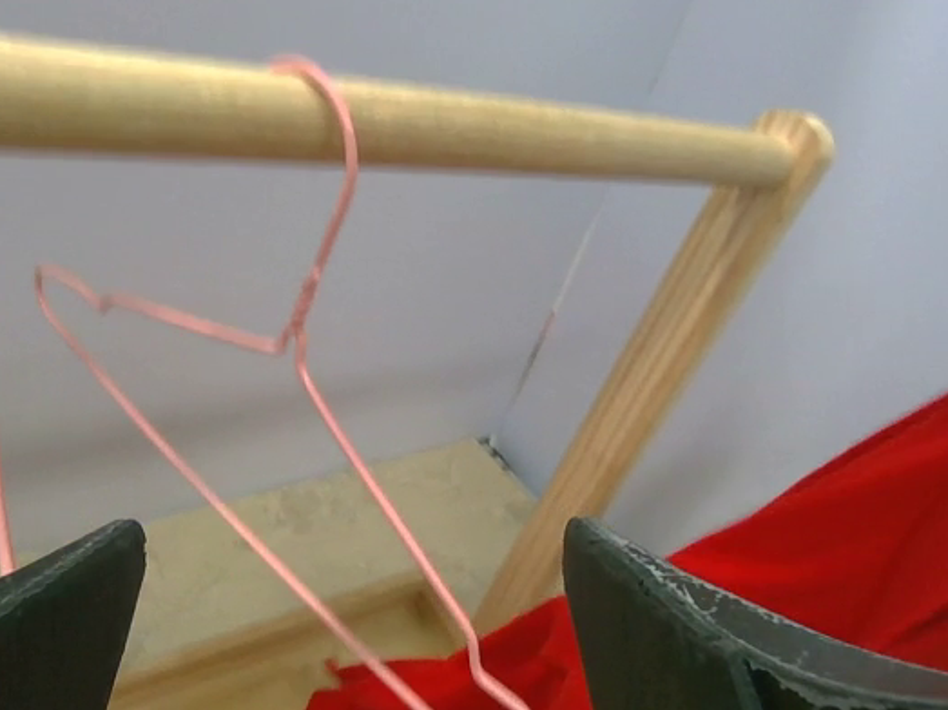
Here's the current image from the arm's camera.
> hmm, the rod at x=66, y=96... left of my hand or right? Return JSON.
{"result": "left"}
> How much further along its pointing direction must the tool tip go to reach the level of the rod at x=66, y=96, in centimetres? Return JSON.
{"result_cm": 10.1}
